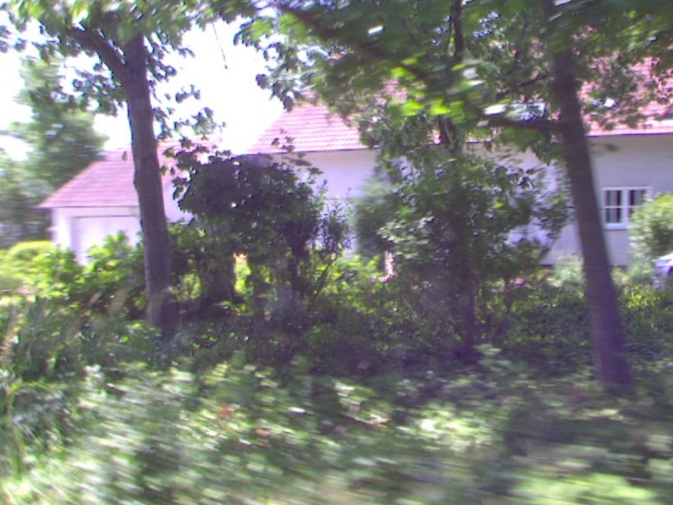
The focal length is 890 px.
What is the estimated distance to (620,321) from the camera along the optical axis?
22.6ft

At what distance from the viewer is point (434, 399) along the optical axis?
6780 millimetres

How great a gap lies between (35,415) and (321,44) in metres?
2.92

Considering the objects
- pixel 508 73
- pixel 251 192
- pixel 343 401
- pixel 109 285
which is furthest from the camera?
pixel 508 73

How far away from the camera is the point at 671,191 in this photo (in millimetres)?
25513

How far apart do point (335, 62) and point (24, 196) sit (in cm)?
3314

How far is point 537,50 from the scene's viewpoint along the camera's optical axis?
709 centimetres

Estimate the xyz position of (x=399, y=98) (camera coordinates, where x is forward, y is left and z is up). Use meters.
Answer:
(6.39, -0.45, 1.06)

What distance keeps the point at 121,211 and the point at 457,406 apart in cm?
2662

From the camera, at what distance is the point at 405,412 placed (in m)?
6.43

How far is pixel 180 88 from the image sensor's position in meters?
13.2

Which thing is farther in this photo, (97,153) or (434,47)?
(97,153)

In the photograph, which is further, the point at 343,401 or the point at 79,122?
the point at 79,122

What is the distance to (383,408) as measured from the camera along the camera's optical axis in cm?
546

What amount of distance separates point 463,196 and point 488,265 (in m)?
1.13

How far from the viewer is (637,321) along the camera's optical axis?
461 inches

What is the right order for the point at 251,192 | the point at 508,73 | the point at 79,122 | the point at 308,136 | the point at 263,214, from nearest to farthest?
1. the point at 251,192
2. the point at 263,214
3. the point at 508,73
4. the point at 308,136
5. the point at 79,122

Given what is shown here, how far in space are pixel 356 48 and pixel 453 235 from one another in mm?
3747

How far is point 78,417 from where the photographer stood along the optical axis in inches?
226

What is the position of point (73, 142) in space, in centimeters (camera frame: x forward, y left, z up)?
(3574, 1034, 413)

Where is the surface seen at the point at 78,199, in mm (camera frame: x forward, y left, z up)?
(32257, 9125, 1800)

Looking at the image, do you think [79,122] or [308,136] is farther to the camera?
[79,122]

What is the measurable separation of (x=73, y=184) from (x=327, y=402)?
2928cm
